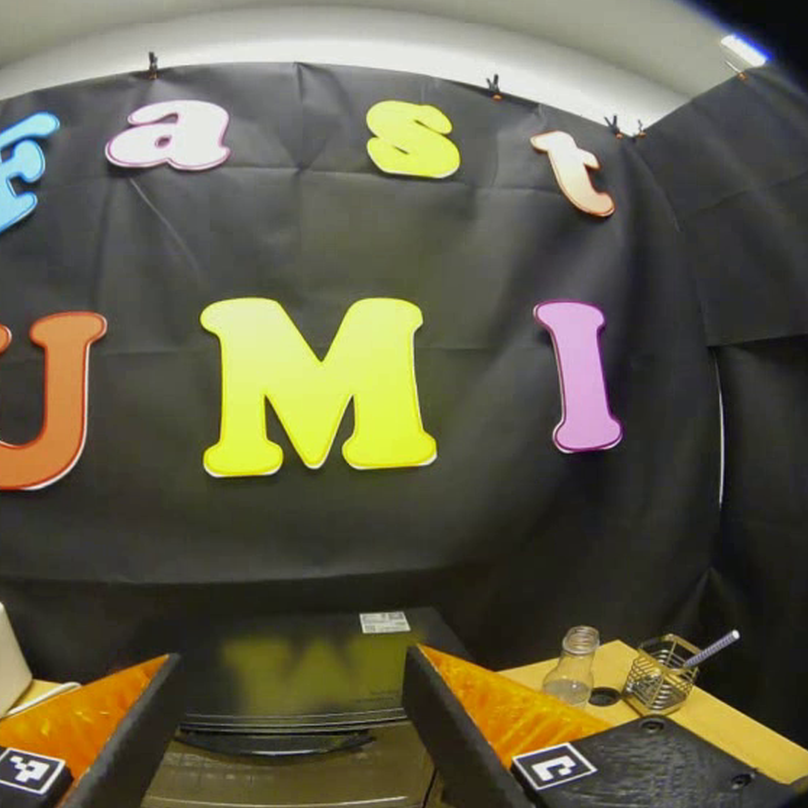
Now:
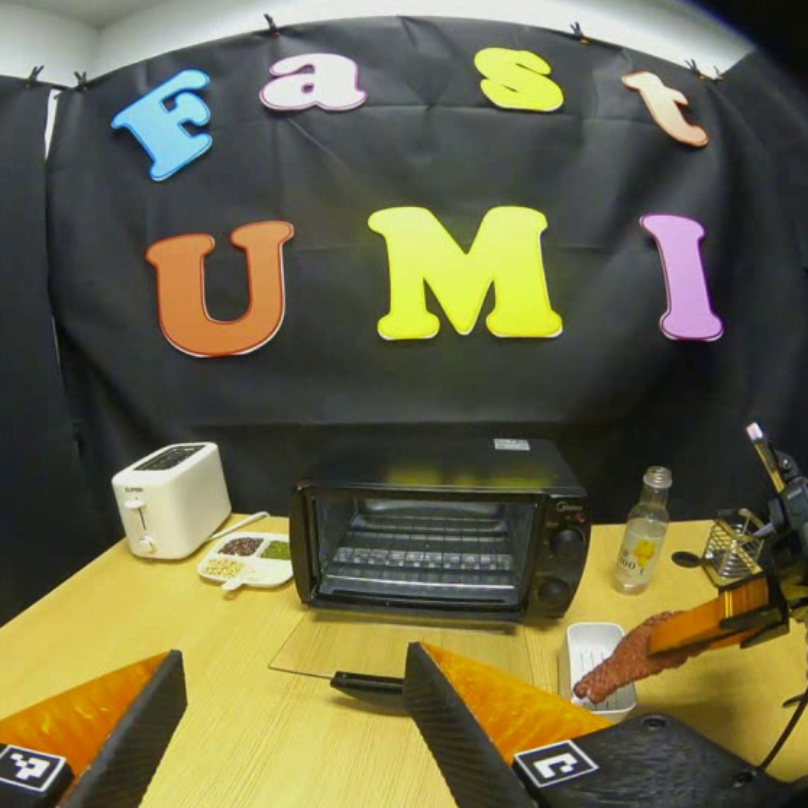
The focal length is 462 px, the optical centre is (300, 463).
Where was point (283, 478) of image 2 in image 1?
[93, 641]
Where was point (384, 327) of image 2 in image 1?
[212, 461]
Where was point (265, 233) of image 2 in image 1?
[72, 329]
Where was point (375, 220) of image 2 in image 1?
[210, 316]
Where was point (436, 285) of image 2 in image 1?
[281, 404]
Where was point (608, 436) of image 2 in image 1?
[490, 575]
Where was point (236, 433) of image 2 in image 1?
[28, 588]
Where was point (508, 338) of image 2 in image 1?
[369, 470]
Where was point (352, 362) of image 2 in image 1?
[171, 503]
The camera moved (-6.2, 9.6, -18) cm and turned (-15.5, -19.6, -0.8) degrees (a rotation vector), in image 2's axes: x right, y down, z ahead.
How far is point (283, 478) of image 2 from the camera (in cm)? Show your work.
Match in image 1: (93, 641)
Lens distortion: too large to triangulate
Depth by eye ≈ 89.7 cm
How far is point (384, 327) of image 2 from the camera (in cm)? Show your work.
Match in image 1: (212, 461)
Lens distortion: too large to triangulate
Depth by eye ≈ 78.4 cm
